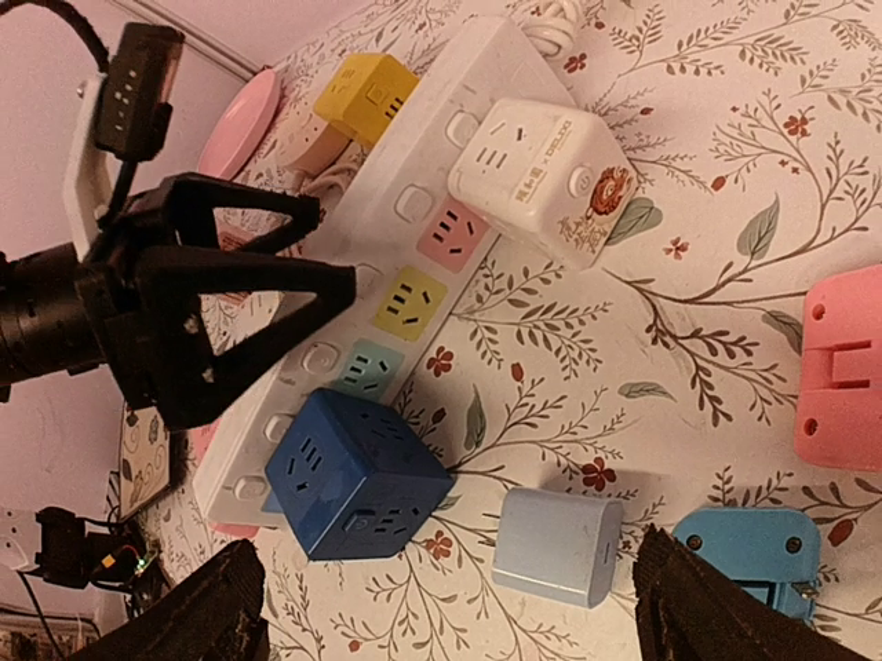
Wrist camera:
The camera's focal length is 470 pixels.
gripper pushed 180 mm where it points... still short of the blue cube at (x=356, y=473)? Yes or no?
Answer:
No
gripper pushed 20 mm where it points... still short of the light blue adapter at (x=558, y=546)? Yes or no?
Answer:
Yes
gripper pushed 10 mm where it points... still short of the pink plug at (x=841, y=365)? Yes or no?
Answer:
Yes
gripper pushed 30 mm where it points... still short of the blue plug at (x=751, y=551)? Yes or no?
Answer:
No
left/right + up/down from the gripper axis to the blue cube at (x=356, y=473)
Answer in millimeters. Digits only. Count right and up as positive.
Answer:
[-36, -43]
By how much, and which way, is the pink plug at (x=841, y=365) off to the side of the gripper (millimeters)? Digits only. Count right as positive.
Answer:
+127
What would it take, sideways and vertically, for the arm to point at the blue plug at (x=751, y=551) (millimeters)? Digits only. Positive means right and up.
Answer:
[+101, -31]
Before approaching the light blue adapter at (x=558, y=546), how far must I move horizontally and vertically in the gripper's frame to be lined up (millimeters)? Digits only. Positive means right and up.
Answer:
[+41, -50]
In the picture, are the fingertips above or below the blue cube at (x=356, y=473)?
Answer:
Below
